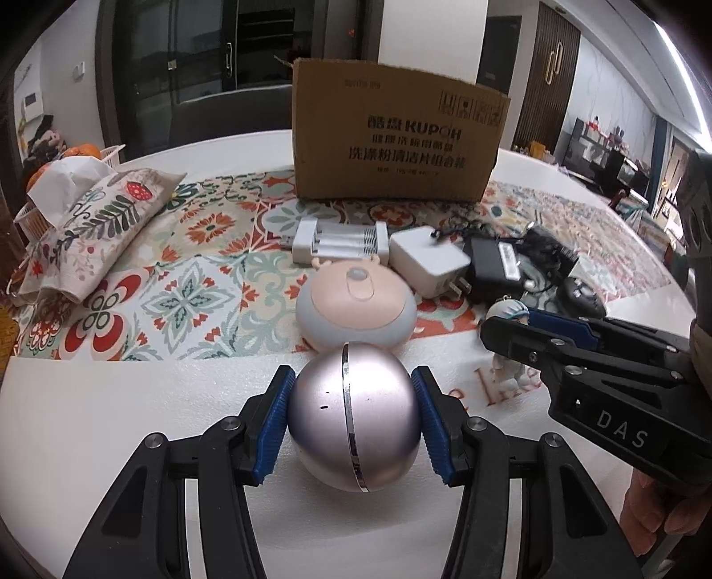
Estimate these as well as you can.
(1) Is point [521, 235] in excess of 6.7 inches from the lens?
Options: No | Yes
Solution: Yes
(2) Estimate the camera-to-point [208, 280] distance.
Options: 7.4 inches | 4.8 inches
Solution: 7.4 inches
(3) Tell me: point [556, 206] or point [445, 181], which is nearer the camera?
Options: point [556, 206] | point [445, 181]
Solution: point [445, 181]
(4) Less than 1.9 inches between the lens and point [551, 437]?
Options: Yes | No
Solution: No
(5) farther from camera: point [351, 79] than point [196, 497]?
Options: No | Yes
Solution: Yes
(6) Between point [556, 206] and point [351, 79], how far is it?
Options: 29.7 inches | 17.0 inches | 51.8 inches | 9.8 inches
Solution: 17.0 inches
